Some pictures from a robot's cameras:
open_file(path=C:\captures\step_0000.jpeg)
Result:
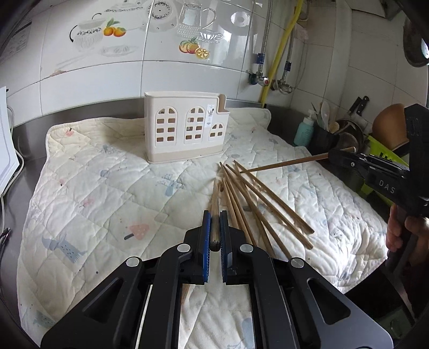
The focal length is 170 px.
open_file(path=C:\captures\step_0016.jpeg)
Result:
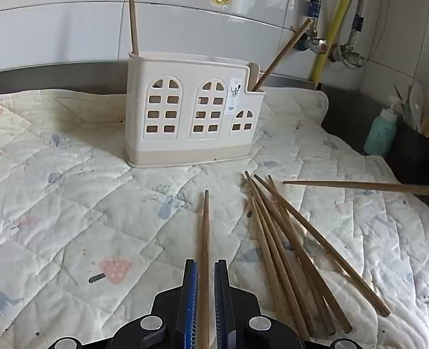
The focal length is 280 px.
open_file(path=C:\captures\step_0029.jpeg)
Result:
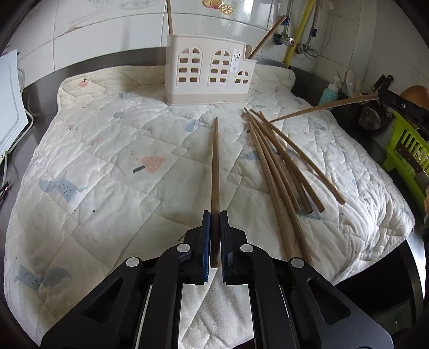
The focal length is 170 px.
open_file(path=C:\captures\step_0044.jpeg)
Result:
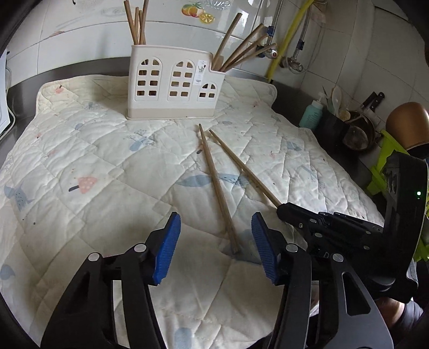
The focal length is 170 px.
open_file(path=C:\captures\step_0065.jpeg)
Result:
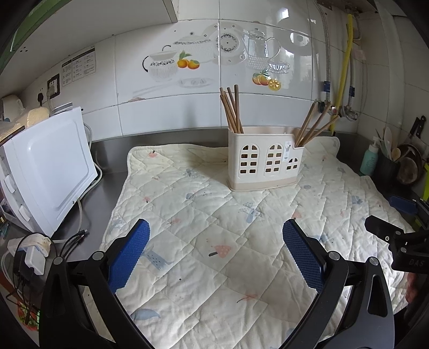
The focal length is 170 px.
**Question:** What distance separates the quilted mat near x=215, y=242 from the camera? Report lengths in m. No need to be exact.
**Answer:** 0.27m

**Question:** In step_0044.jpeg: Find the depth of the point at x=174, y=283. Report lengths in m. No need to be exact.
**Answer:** 0.10m

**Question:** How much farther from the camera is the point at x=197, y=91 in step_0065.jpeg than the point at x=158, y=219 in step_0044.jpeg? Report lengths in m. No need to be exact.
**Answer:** 0.30m

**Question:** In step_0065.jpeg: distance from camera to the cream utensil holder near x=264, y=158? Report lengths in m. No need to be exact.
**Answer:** 0.37m

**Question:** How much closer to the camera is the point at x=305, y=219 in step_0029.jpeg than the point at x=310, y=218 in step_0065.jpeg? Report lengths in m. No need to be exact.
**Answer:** 0.15m

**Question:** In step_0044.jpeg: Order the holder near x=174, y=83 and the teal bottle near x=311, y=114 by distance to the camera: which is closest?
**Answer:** The holder

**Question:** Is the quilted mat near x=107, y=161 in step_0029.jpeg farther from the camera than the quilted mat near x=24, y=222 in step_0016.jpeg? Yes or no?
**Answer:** No

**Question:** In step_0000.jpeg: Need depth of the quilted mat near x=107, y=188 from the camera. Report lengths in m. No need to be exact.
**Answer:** 0.25m

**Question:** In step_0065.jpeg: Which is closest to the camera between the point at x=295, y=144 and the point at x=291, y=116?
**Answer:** The point at x=295, y=144

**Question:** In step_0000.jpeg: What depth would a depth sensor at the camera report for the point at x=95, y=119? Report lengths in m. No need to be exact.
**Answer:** 0.34m

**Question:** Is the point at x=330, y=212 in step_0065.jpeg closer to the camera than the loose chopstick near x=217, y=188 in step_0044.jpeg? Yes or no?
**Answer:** No

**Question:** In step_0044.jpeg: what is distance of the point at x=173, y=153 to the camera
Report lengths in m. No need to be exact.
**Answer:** 0.22m

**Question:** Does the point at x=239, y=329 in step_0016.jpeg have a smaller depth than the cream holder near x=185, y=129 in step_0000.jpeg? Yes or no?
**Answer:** Yes

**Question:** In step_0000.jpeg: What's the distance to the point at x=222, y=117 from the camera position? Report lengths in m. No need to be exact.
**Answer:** 0.37m

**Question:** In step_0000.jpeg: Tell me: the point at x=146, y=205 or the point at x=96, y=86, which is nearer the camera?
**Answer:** The point at x=146, y=205

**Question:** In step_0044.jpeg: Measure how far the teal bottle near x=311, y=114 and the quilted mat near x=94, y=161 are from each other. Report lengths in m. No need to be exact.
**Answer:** 0.63m

